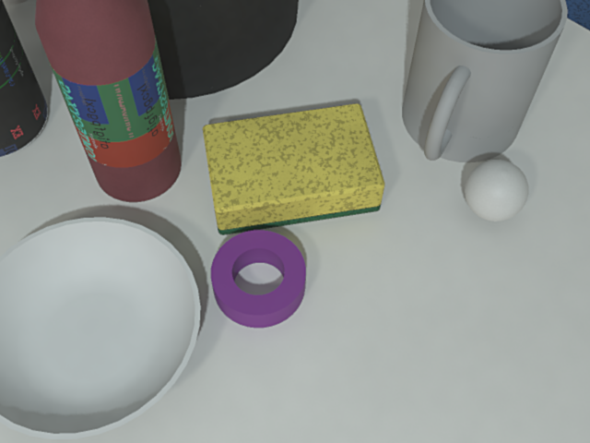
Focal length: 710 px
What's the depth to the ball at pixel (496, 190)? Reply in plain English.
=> In camera coordinates, the ball at pixel (496, 190) has a depth of 44.5 cm.
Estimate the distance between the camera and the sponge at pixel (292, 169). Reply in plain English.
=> Relative to the camera, the sponge at pixel (292, 169) sits at a depth of 45.9 cm.
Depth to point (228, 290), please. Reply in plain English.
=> In this image, the depth of point (228, 290) is roughly 42.6 cm.
